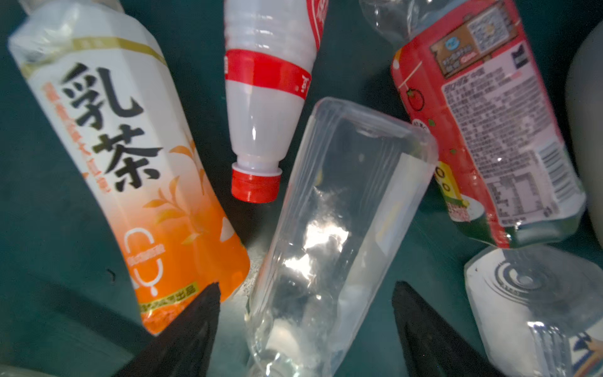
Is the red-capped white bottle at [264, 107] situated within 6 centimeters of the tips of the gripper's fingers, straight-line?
no
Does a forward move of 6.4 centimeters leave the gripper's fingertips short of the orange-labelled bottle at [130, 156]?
no
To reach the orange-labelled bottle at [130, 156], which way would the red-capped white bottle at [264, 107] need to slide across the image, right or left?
left
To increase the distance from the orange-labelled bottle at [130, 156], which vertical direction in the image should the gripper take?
down
